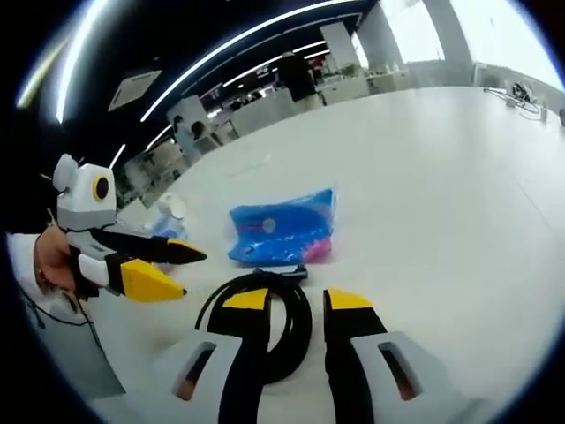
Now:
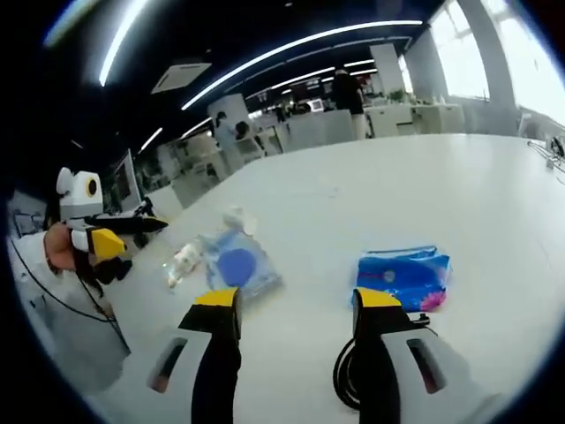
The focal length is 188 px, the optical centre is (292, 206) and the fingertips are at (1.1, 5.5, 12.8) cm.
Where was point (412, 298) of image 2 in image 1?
[293, 247]
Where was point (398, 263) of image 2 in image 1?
[276, 209]
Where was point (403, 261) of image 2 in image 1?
[281, 205]
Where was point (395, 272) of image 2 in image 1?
[275, 220]
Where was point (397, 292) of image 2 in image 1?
[278, 243]
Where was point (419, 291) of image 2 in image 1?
[303, 240]
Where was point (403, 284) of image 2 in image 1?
[285, 234]
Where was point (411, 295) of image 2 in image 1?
[293, 245]
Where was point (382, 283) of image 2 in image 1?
[263, 235]
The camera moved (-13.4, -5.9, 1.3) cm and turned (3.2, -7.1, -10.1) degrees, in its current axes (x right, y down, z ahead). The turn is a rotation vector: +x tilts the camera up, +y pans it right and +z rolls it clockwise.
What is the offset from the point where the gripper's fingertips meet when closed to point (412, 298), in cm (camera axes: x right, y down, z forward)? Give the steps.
Match in image 1: (293, 247)
Lens distortion: too large to triangulate
Estimated depth ≈ 17.9 cm
Right of the camera ≈ 15.1 cm
Down from the camera ≈ 11.5 cm
From the fingertips = (right, down, depth) - fingertips = (15.1, 11.5, 17.9) - (1.1, 5.5, 12.8) = (14.0, 6.0, 5.1) cm
Between the fingers? no
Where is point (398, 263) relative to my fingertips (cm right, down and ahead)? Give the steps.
Match in image 1: (276, 209)
Lens distortion: too large to triangulate
Estimated depth ≈ 21.0 cm
Right of the camera ≈ 14.0 cm
Down from the camera ≈ 7.5 cm
From the fingertips = (right, down, depth) - fingertips = (14.0, 7.5, 21.0) - (1.1, 5.5, 12.8) = (12.9, 2.0, 8.2) cm
Between the fingers? no
